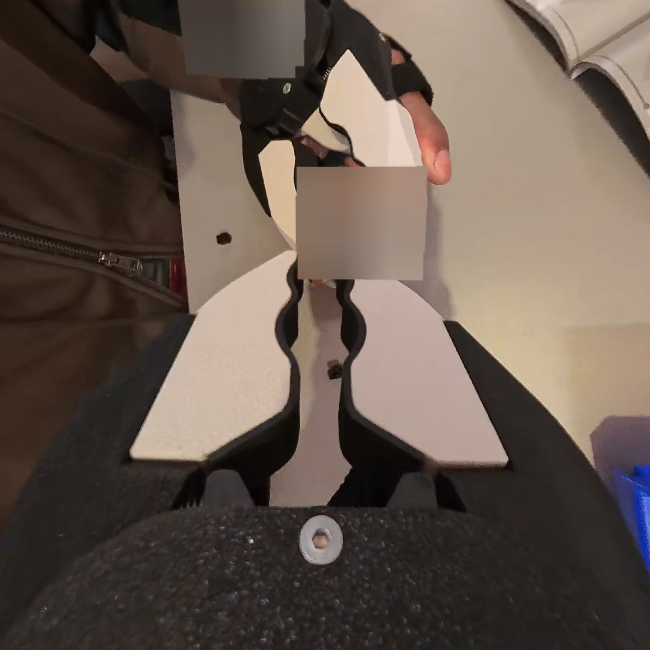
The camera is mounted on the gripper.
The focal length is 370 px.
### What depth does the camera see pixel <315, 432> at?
12 inches.

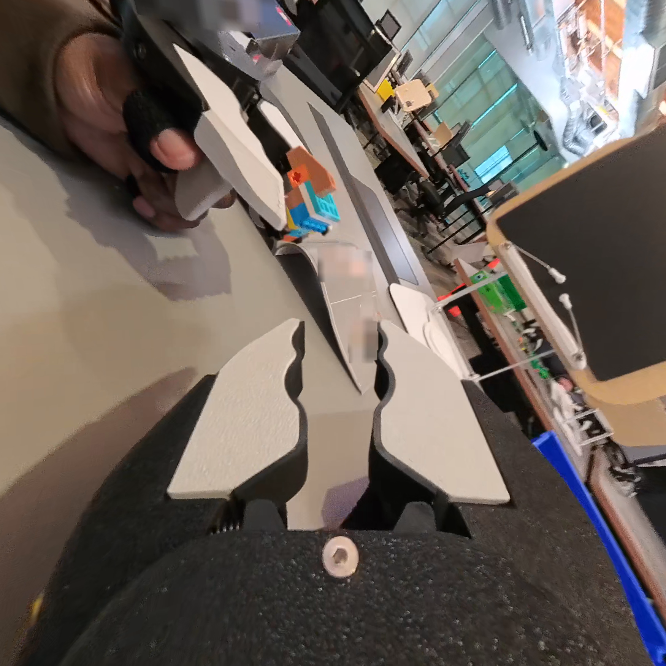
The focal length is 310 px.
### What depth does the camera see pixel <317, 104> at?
28 inches.

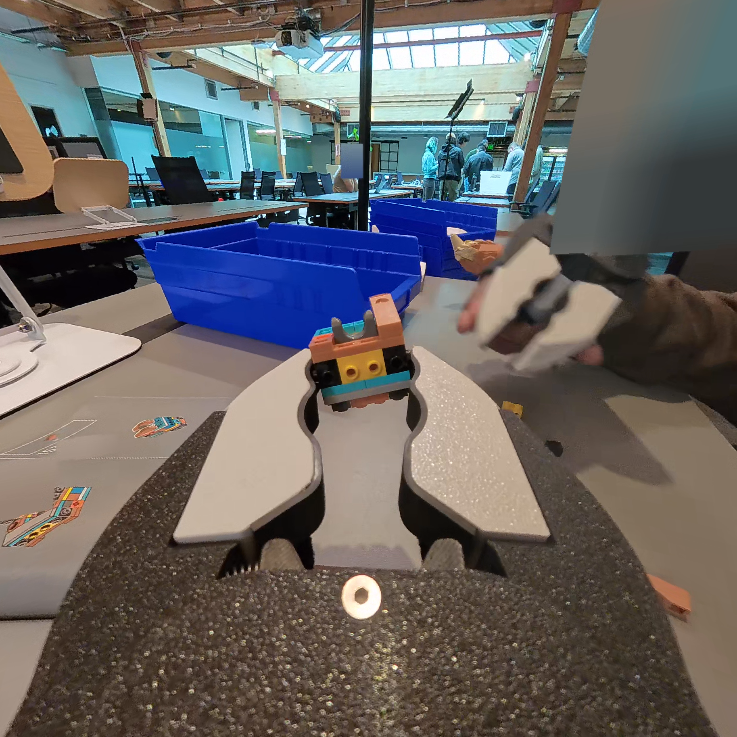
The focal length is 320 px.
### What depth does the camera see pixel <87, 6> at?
189 inches.

